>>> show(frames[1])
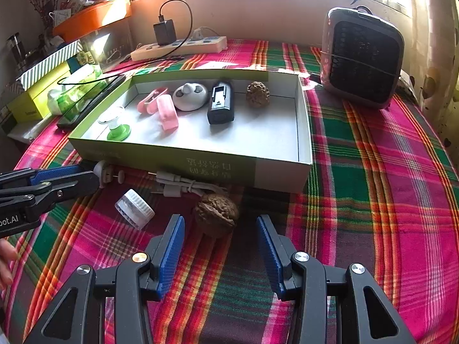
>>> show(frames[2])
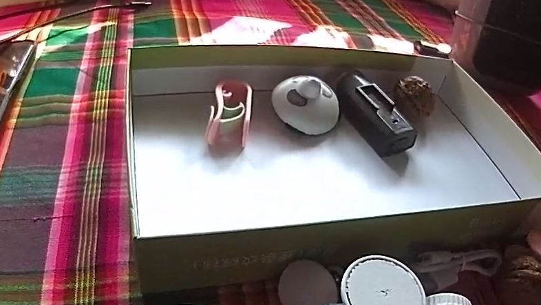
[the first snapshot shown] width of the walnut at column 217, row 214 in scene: 2.8 centimetres
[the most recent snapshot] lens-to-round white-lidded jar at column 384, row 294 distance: 14.7 centimetres
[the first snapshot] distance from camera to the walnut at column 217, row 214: 11.7 centimetres
